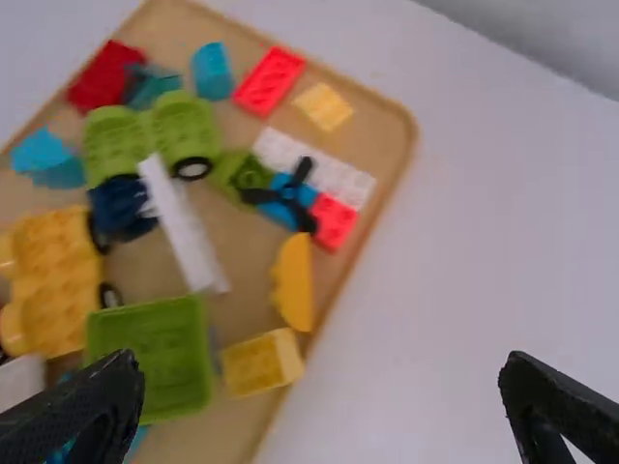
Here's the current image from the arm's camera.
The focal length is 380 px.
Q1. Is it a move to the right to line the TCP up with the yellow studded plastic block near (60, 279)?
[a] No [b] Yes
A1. [a] No

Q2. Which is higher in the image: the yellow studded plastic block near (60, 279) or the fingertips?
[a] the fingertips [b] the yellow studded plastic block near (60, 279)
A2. [b] the yellow studded plastic block near (60, 279)

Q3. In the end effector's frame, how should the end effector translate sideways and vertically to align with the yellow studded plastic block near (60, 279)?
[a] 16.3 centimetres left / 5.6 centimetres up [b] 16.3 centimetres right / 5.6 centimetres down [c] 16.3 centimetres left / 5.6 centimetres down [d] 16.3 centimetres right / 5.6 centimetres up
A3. [c] 16.3 centimetres left / 5.6 centimetres down

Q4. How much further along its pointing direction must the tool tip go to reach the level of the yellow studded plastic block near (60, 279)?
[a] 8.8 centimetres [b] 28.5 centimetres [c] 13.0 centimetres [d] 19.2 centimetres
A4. [c] 13.0 centimetres

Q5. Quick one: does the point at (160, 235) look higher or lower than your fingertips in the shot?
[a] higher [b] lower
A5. [a] higher

